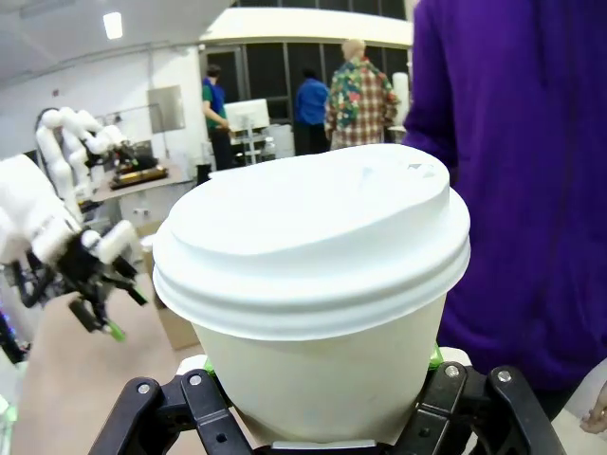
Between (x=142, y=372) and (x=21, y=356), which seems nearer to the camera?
(x=142, y=372)

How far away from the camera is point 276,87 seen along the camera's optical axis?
6.221 m

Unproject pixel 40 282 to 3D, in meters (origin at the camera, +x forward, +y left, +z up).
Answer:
(0.409, 0.393, -0.072)

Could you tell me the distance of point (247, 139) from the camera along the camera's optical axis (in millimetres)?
4967

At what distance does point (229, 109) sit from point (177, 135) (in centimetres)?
178.2

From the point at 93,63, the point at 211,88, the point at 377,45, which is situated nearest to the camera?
the point at 211,88

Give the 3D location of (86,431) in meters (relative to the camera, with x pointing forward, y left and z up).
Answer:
(0.402, 0.338, -0.309)

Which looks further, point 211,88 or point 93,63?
point 93,63

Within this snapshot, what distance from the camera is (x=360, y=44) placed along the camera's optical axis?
2.247 metres

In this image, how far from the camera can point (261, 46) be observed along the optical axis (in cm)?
586.2

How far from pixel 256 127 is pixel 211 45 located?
7.080 ft

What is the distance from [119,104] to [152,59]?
99.6 cm

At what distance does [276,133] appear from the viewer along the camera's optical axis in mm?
4777

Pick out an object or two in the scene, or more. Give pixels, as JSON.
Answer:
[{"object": "lid", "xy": [313, 228]}]

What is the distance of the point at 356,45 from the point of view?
225.4 centimetres

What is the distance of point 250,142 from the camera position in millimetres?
4971

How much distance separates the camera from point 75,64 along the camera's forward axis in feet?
14.942

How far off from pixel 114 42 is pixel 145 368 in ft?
18.366
